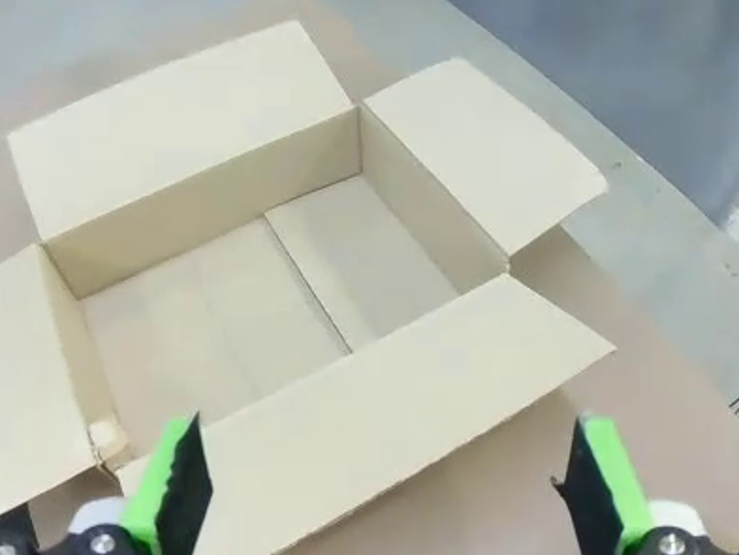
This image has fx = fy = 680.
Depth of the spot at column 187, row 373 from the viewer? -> 23.8 in
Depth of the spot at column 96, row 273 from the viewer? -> 25.3 in
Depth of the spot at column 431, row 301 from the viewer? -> 25.2 in
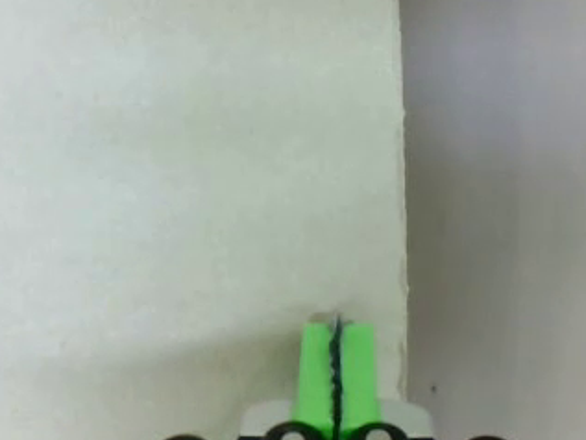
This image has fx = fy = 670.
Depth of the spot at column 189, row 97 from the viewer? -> 5.1 in
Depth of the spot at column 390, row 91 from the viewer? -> 5.2 in
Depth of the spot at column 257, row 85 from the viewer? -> 5.1 in
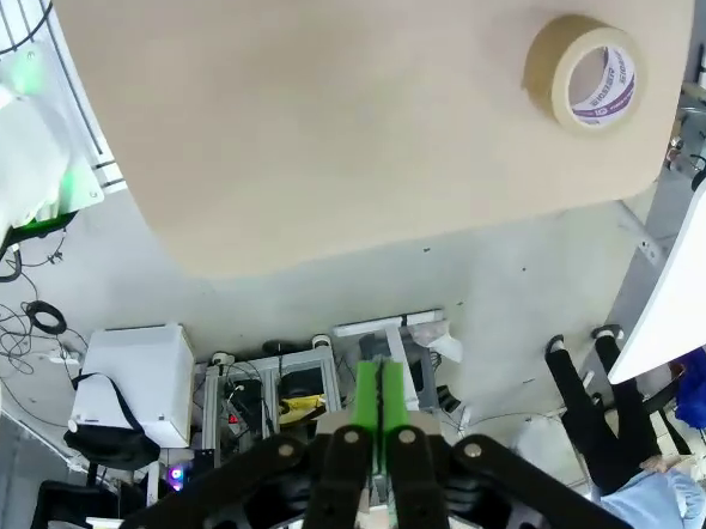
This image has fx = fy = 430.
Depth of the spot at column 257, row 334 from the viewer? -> 74.9 in
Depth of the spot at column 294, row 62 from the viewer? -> 12.3 in
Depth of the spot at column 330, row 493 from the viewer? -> 3.2 in
